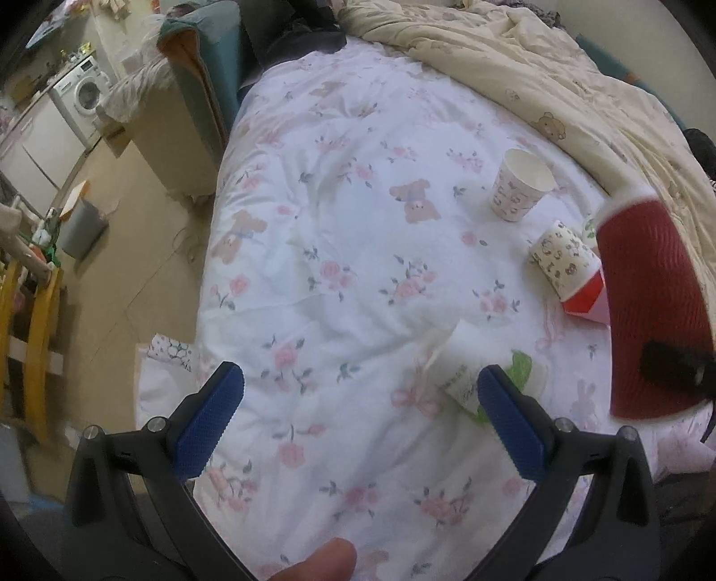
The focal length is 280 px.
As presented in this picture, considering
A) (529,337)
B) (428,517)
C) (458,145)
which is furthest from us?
(458,145)

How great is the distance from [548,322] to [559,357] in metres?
0.040

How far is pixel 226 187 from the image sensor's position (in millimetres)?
300

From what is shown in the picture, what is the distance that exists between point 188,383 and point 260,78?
2.110 ft

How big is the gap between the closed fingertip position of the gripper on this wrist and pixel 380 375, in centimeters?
10.4

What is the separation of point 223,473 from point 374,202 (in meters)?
0.302

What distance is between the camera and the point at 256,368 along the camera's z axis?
21.0 centimetres

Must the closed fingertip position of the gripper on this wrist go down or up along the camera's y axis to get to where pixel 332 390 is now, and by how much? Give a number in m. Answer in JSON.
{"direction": "down", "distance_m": 0.051}

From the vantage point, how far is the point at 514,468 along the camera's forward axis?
0.186 m

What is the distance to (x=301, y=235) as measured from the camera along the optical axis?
0.267 m

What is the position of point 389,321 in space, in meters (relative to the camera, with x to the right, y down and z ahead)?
(0.026, 0.030, 0.244)

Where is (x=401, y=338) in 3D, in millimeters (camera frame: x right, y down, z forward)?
(37, 45, 239)

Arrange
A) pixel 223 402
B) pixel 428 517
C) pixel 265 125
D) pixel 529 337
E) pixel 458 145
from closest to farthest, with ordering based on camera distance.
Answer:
pixel 223 402 → pixel 428 517 → pixel 529 337 → pixel 265 125 → pixel 458 145

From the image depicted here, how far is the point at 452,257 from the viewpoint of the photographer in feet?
0.899

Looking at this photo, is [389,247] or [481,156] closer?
[389,247]

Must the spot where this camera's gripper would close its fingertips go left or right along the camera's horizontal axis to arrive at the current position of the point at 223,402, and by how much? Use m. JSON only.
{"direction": "left", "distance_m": 0.050}

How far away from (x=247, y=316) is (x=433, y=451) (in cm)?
19.6

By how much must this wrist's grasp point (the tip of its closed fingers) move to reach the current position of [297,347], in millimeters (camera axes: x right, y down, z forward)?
(-52, 16, 97)

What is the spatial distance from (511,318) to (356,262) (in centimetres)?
16.8

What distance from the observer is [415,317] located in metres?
0.246

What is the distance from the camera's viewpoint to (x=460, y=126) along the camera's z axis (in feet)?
1.222

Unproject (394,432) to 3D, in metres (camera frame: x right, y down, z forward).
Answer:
(0.028, 0.119, 0.202)

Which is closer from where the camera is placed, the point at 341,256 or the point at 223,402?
the point at 223,402

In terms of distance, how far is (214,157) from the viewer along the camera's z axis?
42.3 centimetres

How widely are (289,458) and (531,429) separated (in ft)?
0.612

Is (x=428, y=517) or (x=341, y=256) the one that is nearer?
(x=428, y=517)

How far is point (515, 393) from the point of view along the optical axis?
82mm
